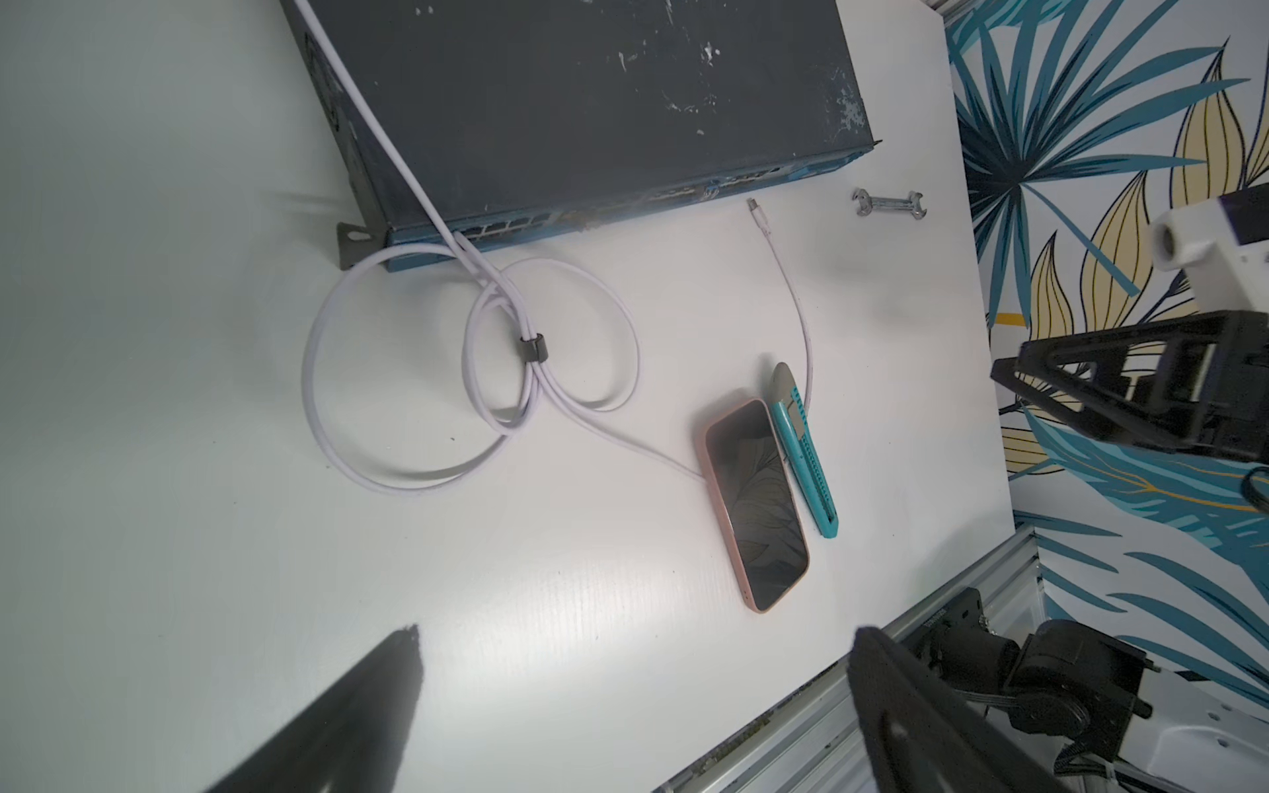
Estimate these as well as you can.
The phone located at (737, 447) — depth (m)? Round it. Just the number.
0.34
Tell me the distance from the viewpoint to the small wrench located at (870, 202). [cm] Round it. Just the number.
49
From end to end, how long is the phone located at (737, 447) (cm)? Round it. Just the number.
15
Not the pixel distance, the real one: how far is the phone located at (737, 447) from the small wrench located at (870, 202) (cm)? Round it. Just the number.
33
